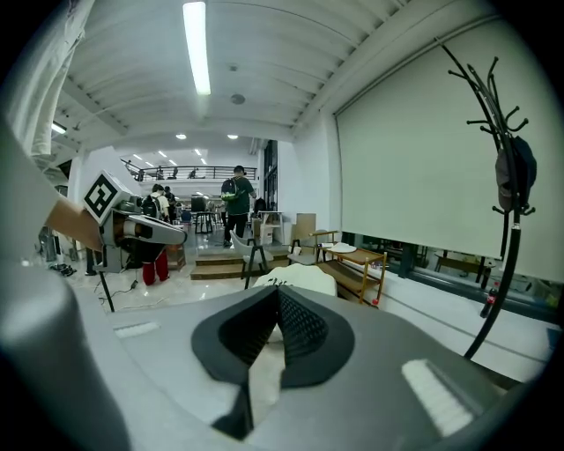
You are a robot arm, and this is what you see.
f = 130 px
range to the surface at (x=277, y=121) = 2.395m
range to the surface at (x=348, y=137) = 1.534m
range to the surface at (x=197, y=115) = 1.797m
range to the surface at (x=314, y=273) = 1.236m
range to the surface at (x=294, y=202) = 2.779m
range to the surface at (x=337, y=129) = 1.704m
